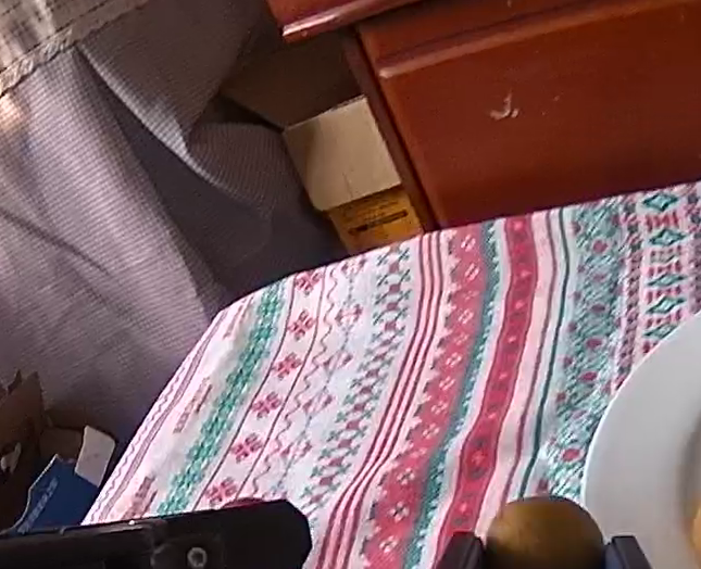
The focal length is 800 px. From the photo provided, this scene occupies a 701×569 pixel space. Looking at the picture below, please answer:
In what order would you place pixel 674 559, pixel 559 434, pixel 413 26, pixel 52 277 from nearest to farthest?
1. pixel 674 559
2. pixel 559 434
3. pixel 413 26
4. pixel 52 277

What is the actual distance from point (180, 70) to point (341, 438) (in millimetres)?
362

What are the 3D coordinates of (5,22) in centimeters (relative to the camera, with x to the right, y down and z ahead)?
(-26.4, -19.5, 54.3)

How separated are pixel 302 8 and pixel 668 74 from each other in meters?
0.183

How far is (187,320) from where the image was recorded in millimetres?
627

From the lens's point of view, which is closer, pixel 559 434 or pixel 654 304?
pixel 559 434

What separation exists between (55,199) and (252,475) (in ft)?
1.134

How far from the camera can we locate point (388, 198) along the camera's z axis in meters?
0.620

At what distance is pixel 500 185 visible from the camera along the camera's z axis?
0.421 metres

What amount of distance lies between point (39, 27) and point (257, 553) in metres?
0.506

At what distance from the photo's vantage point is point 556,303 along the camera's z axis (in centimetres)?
35.4

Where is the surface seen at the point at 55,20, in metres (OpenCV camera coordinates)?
(-0.224, -0.194, 0.549)

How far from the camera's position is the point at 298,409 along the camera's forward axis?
15.15 inches

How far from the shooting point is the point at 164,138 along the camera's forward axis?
0.579m

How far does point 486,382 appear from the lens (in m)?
0.332

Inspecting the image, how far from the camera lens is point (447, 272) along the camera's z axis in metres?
0.406

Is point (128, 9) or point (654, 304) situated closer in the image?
point (654, 304)
